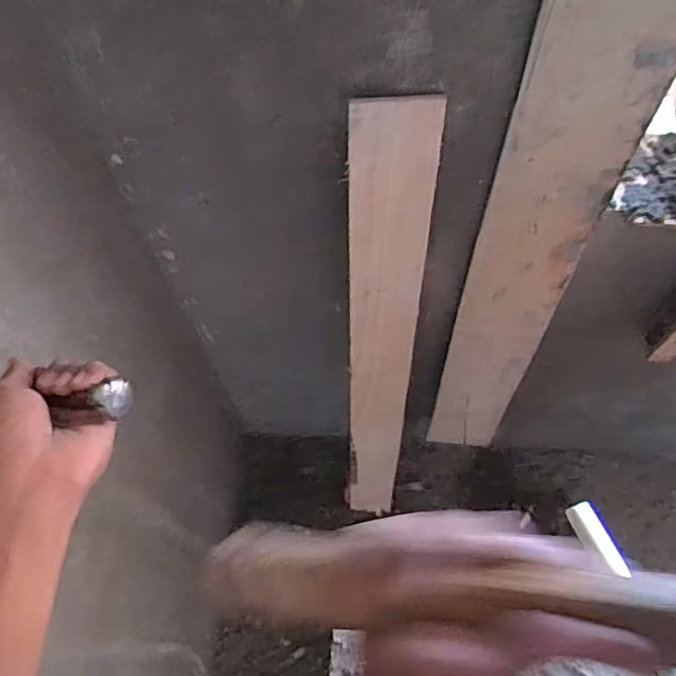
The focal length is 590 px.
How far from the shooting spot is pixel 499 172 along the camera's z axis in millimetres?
680

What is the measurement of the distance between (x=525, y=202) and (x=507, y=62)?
0.19 m

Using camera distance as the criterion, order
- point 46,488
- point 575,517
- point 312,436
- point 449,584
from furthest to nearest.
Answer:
point 312,436, point 575,517, point 46,488, point 449,584

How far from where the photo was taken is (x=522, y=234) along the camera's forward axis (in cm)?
74.8

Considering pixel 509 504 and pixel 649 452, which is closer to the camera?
pixel 649 452

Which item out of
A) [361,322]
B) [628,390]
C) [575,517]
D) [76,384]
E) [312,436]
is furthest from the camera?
[312,436]

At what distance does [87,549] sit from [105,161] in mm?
468

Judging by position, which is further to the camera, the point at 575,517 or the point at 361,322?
the point at 361,322

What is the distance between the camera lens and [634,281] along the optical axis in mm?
1177

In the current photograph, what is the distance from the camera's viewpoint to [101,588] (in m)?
0.76

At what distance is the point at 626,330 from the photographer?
4.082 ft

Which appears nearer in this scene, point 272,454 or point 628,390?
point 628,390

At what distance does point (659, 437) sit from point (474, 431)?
0.45 meters

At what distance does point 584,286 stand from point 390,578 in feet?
4.05

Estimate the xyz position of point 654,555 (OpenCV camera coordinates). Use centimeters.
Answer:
(76.6, 52.8, 142.9)

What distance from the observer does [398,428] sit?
1.12 metres

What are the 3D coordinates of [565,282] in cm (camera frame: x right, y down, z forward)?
(31.7, -7.7, 82.1)

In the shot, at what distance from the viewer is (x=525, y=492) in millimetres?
1534

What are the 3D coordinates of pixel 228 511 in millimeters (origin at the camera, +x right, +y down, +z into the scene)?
(-257, 408, 1383)

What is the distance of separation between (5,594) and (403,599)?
0.21m

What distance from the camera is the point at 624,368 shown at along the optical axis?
4.271 feet

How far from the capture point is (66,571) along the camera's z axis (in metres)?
0.70

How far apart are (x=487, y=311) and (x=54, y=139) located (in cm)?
62.6
